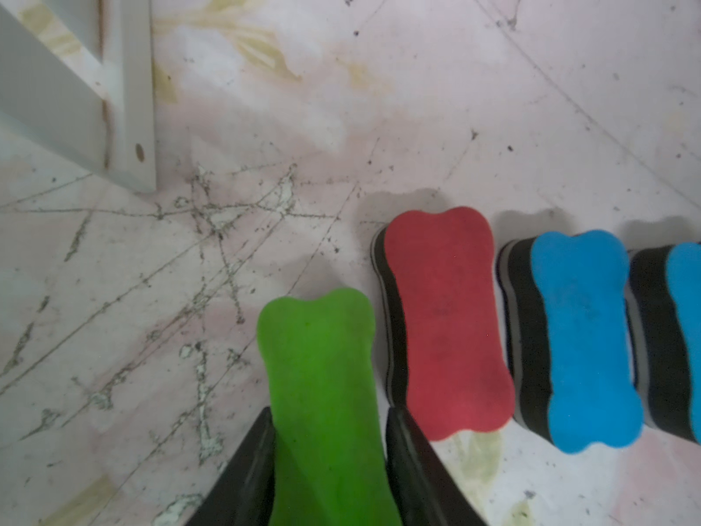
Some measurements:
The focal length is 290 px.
<question>Checking: how far is the spot at (18, 292) from my camera right now?
A: 95 mm
B: 58 mm</question>
<answer>A: 95 mm</answer>
<question>Range to the spot at (171, 242)?
A: 23 mm
B: 104 mm
C: 49 mm
D: 11 mm</question>
<answer>B: 104 mm</answer>
<question>Looking at this photo, what's the depth of the spot at (119, 431)?
A: 164 mm
B: 456 mm
C: 99 mm
D: 273 mm</question>
<answer>C: 99 mm</answer>
<question>Distance, the spot at (199, 298) to the spot at (479, 369)?
A: 216 mm
B: 100 mm</question>
<answer>B: 100 mm</answer>
<question>How far from the camera would you say the spot at (479, 369) is?
A: 50 mm
B: 101 mm</question>
<answer>B: 101 mm</answer>
<question>Based on this photo, what's the distance between the spot at (119, 431) and the spot at (167, 379)?
A: 39 mm
B: 22 mm</question>
<answer>B: 22 mm</answer>
<question>How far does the camera sit from the spot at (167, 379)?
A: 102 mm
B: 151 mm
C: 46 mm
D: 69 mm</question>
<answer>A: 102 mm</answer>
